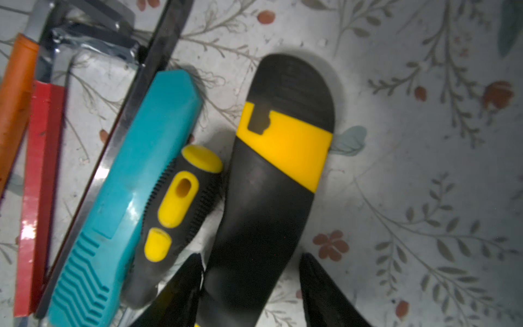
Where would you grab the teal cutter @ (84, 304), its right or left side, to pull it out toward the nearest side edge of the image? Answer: Left.
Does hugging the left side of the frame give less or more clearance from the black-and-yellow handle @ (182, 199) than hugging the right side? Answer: Less.
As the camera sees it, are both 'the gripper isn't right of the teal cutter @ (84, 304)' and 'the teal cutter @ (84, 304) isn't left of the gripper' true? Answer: No.
